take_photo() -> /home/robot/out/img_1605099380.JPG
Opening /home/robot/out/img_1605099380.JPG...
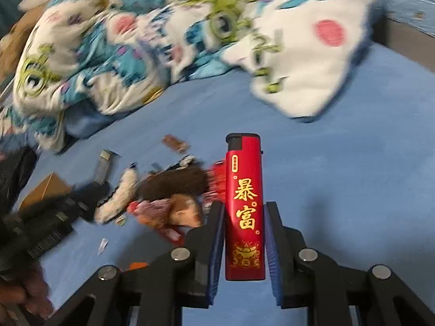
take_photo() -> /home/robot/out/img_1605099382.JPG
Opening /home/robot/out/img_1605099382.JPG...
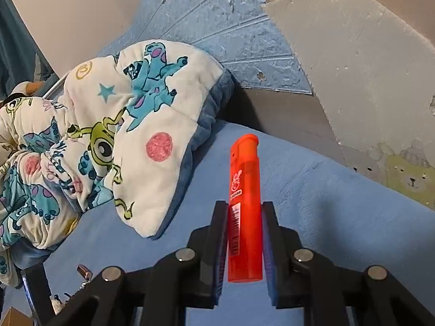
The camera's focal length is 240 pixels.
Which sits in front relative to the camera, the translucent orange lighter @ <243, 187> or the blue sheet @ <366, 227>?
The translucent orange lighter.
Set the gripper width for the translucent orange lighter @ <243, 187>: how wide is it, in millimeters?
16 mm.
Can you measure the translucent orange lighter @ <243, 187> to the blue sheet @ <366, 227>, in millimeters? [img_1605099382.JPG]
142 mm.
